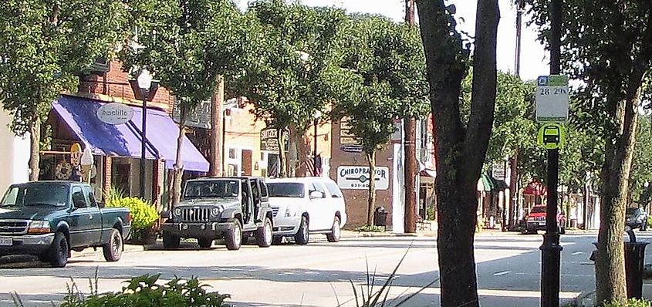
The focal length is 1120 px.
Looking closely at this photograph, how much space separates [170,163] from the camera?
35.8 meters

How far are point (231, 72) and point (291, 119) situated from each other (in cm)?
661

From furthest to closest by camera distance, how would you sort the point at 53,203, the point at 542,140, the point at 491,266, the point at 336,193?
the point at 336,193 > the point at 491,266 > the point at 53,203 > the point at 542,140

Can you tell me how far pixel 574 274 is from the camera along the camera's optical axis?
24156 millimetres

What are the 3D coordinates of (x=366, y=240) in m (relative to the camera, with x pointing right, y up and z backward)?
(1.46, -3.10, -39.94)

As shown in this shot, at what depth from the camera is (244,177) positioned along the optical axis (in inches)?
1194

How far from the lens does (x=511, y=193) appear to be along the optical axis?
6109cm

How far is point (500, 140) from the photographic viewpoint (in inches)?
2105

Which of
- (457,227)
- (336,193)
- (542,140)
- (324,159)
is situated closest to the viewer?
(457,227)

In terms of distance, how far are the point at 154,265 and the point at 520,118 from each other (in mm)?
35865

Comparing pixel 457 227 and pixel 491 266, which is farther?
pixel 491 266

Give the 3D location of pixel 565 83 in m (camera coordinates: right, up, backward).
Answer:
(2.64, 0.77, -12.33)

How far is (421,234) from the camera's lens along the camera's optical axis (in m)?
47.2

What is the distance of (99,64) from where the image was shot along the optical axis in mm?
31938

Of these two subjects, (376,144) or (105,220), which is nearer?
(105,220)

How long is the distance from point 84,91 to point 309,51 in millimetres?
9132

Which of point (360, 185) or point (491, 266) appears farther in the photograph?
point (360, 185)

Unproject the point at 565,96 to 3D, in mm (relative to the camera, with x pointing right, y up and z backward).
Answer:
(2666, 630, -12422)

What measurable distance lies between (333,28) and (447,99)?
29890 millimetres

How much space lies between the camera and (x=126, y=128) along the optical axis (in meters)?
34.2

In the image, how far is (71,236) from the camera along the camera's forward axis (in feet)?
71.1

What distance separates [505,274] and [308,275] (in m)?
4.75

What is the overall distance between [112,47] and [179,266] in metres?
6.46
